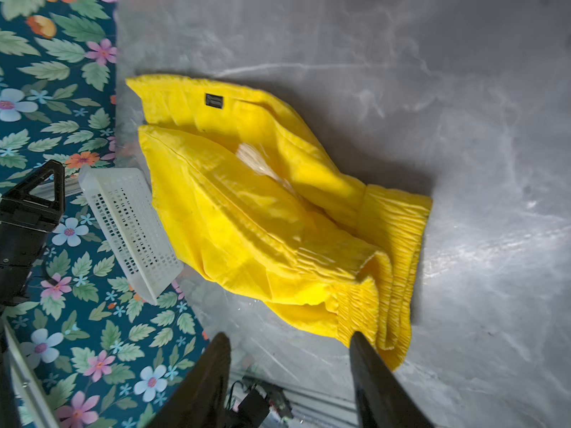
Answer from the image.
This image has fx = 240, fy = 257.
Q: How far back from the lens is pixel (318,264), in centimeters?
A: 18 centimeters
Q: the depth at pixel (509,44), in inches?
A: 5 inches
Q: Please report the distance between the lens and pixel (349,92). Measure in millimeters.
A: 194 millimeters
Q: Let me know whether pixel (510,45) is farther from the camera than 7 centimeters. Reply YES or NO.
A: YES
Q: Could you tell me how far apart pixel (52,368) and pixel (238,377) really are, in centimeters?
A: 49 centimeters
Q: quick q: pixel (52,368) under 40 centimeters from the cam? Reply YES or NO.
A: NO
